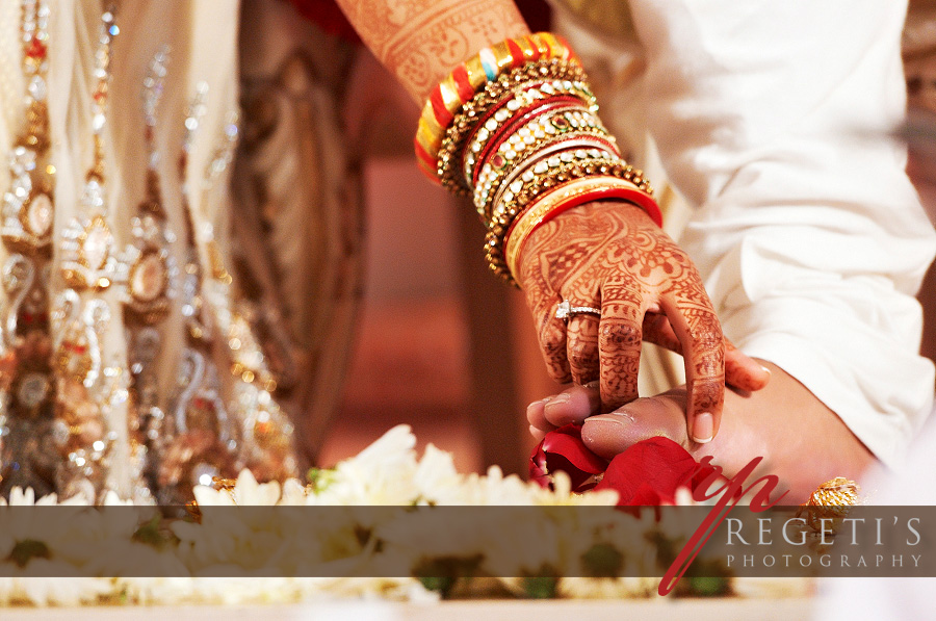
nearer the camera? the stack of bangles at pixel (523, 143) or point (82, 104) The stack of bangles at pixel (523, 143) is closer to the camera.
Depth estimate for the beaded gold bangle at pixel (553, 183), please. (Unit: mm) Around 487 millimeters.
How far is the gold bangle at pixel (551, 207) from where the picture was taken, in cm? Depth: 48.2 centimeters.
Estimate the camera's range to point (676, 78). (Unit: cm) 56.0 centimeters, roughly.
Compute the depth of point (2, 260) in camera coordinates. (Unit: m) About 0.560 meters from the camera.
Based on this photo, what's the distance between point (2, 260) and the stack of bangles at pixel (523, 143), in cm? Straight line: 26.3 centimeters.
